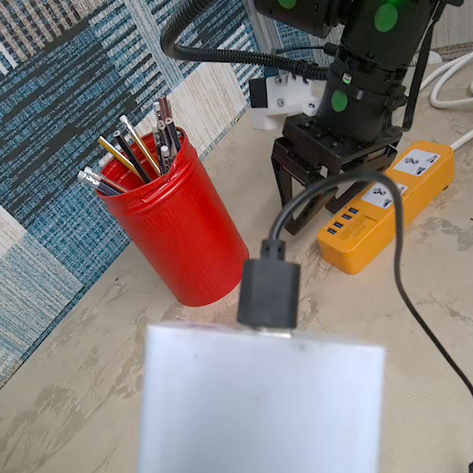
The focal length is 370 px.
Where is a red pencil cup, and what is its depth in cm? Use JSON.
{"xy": [171, 214], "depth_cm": 35.2}
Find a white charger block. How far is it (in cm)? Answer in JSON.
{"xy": [260, 423], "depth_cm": 6.7}
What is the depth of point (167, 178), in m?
0.336
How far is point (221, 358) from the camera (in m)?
0.067
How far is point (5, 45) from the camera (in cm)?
46.1
